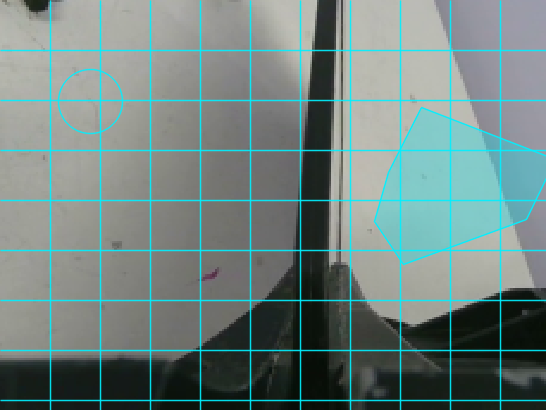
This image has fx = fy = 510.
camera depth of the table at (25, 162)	24 cm
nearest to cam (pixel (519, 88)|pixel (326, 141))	Pixel (326, 141)
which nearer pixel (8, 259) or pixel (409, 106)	Pixel (8, 259)
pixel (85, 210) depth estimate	26 cm
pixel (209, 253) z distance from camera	30 cm
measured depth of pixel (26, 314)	22 cm
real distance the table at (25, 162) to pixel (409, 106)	40 cm
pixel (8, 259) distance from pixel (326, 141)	17 cm
